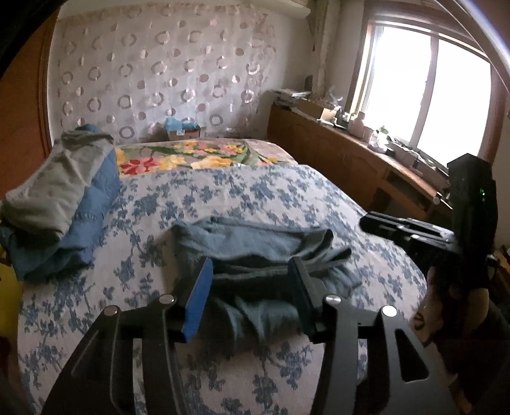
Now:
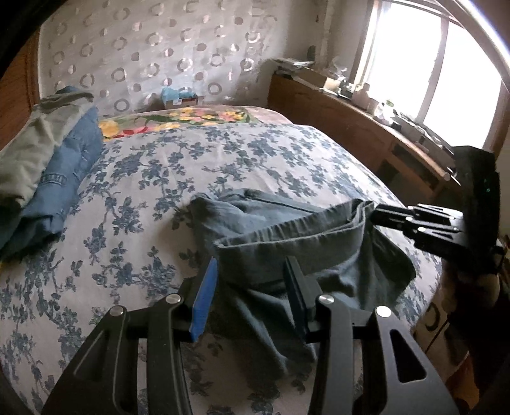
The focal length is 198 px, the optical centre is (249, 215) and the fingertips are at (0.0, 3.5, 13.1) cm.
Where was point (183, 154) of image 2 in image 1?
[194, 198]
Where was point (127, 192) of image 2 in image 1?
[149, 230]
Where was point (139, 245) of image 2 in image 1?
[163, 276]
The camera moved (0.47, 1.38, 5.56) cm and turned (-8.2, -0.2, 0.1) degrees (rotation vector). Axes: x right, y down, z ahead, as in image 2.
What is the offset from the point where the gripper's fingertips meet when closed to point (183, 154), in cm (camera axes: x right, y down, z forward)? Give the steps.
In image 1: (194, 198)
Lens distortion: too large to triangulate
Estimated depth: about 28.8 cm
Right of the camera: about -10.4 cm
Down from the camera: about -9.4 cm
Offset = (right, down, depth) - fingertips = (-10.4, -9.4, 28.8) - (0.0, 3.5, 13.1) = (-10.4, -12.9, 15.7) cm
Would closing now pinch that exact spot? no
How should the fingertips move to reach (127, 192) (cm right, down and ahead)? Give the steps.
In image 1: (149, 230)
Lens distortion: too large to triangulate
Estimated depth: about 21.5 cm
Right of the camera: about -15.5 cm
Down from the camera: about -2.9 cm
Offset = (right, down, depth) - fingertips = (-15.5, -2.9, 21.5) - (0.0, 3.5, 13.1) = (-15.5, -6.4, 8.4) cm
Would closing now pinch that exact spot? no
